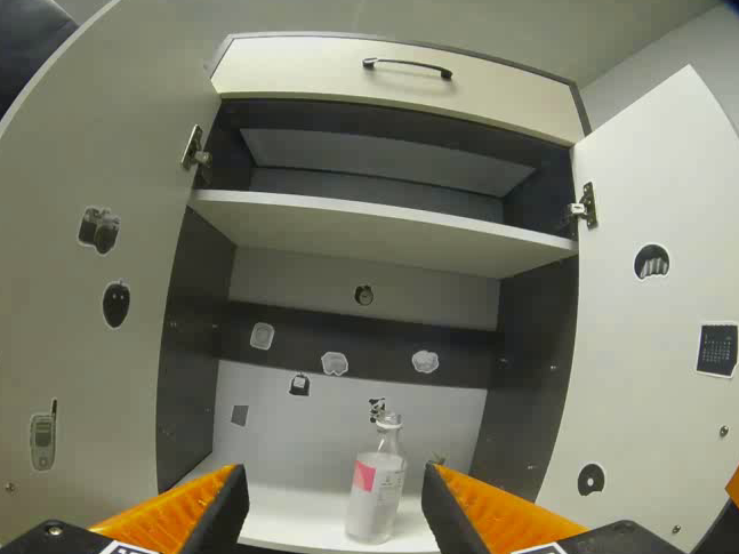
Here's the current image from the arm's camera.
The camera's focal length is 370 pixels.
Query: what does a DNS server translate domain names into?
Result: IP addresses
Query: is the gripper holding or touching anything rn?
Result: No, the gripper is open and isn't holding or touching anything.
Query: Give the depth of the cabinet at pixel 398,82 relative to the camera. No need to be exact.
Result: Around 0.41 m.
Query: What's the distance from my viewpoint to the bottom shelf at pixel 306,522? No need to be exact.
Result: Depth: 0.37 m.
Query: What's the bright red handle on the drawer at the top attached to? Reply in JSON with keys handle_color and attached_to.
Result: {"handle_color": "black, not bright red", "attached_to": "cream drawer front"}
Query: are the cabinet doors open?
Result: Yes, both are open
